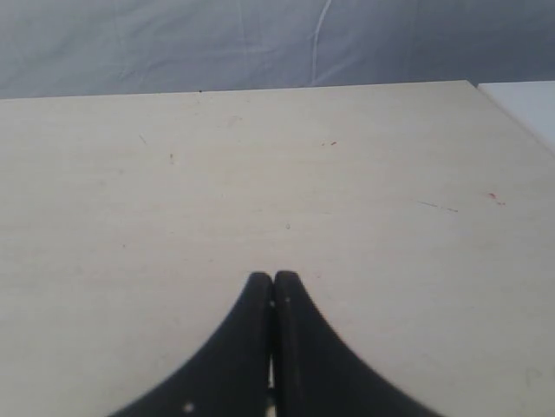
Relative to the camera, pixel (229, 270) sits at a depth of 36.0 cm.
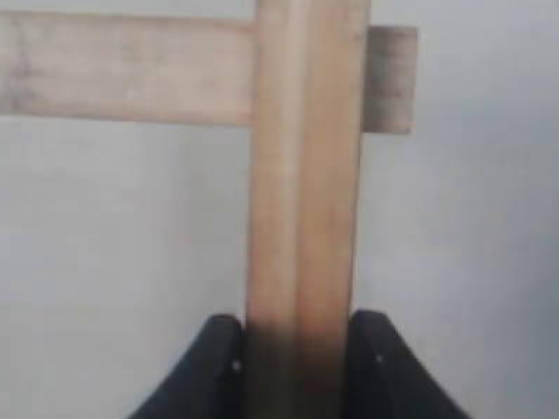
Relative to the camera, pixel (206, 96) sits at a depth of 10.0 cm.
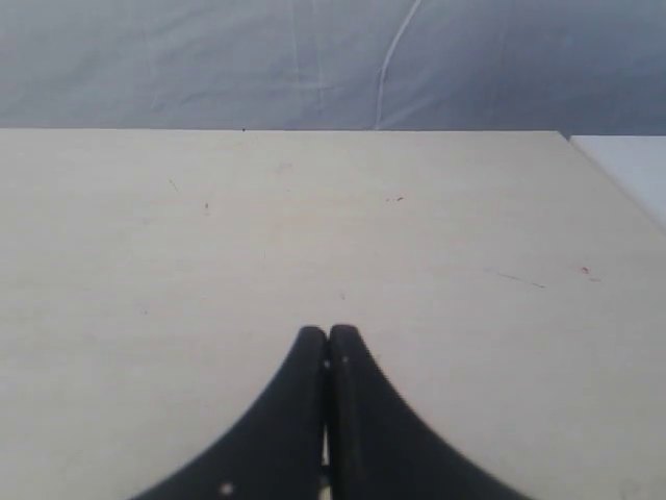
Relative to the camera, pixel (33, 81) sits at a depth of 73.7 cm.
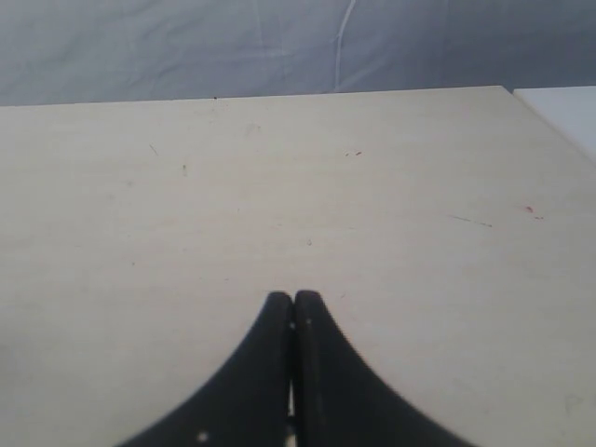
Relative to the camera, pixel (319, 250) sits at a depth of 39.5 cm.
